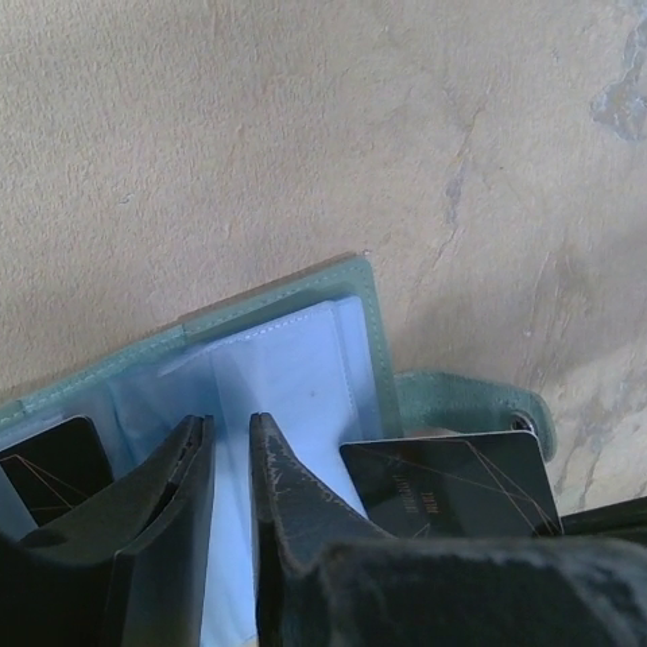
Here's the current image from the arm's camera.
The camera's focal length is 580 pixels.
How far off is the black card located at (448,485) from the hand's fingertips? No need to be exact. That's about 6 cm.
